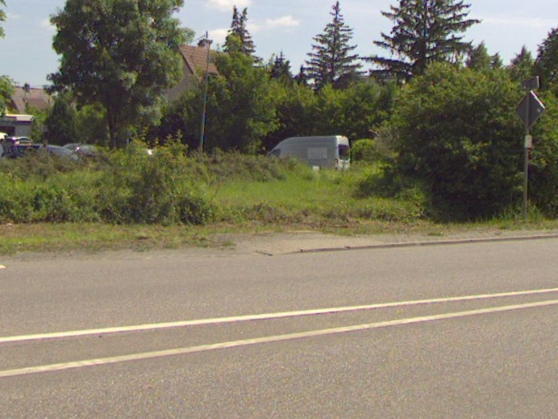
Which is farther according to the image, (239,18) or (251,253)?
(239,18)

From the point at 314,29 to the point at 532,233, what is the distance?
63.0 metres

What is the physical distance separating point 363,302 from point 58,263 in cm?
406

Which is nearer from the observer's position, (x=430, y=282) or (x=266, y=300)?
(x=266, y=300)

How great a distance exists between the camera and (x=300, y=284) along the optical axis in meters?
9.19

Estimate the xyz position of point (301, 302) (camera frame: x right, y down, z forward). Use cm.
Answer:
(20, 88, 813)

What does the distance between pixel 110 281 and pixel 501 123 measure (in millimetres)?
18560

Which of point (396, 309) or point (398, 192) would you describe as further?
point (398, 192)

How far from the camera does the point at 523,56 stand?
177ft

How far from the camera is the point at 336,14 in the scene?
7615 cm

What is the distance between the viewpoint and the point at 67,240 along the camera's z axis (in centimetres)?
1219

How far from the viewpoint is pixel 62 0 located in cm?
2768

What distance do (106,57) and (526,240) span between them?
1693cm

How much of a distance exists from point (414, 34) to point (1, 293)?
66158 millimetres

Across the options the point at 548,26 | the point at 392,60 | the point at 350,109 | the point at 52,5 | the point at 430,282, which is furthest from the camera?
the point at 392,60

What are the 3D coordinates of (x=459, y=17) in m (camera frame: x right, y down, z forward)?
(15.24, -16.08, 71.54)

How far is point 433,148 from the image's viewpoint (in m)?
26.3

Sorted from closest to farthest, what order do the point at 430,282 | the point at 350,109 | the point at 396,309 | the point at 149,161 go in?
the point at 396,309 < the point at 430,282 < the point at 149,161 < the point at 350,109

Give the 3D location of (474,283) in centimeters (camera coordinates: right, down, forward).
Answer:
(222, 82, 986)

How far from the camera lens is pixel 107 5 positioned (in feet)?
89.6

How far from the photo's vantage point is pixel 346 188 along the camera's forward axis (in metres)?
27.1

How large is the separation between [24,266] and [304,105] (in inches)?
1805

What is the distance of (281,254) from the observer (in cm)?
1164
